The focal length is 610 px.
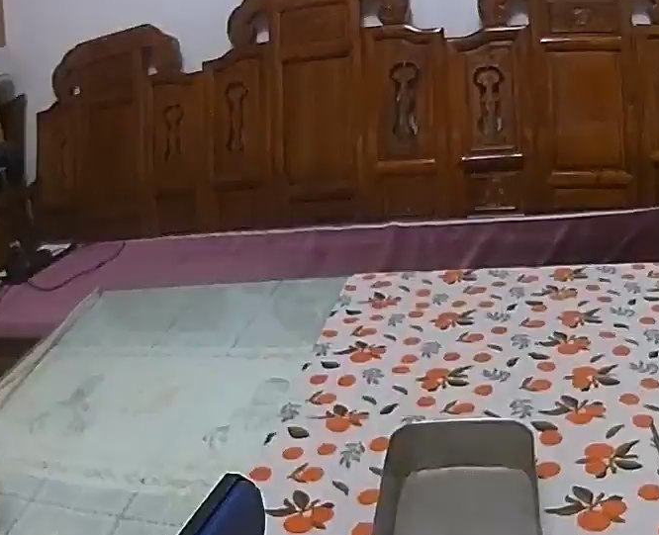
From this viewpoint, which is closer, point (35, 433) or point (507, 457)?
point (507, 457)

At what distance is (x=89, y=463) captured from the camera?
2.114 ft

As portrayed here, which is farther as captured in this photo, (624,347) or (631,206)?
(631,206)

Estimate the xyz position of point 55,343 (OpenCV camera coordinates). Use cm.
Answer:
(-47.3, 11.6, 95.5)

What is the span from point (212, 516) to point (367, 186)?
153.1 centimetres

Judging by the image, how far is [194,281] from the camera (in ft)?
4.640

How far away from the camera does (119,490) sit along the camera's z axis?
59.1 centimetres

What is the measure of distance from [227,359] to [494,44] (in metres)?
1.097

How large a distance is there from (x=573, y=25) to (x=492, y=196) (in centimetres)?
49.9

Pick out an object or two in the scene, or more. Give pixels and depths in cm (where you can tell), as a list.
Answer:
- carved wooden sofa (411, 126): 155.4 cm
- glass-topped table (114, 383)

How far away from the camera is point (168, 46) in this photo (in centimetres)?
174.5

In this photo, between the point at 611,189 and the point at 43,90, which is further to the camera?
the point at 43,90

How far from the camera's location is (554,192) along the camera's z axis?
145.2 cm

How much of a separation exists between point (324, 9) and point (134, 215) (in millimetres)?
836

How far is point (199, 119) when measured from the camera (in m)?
1.744

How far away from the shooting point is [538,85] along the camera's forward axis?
143.7 cm

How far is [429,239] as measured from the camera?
1402 mm

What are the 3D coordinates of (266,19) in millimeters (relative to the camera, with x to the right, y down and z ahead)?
(-212, -694, 1633)
